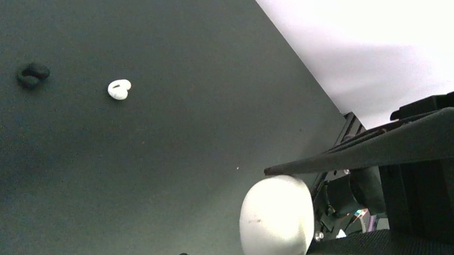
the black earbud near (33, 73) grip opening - 2 centimetres.
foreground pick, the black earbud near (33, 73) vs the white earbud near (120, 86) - The black earbud.
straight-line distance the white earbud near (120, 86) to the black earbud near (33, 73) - 8 centimetres.
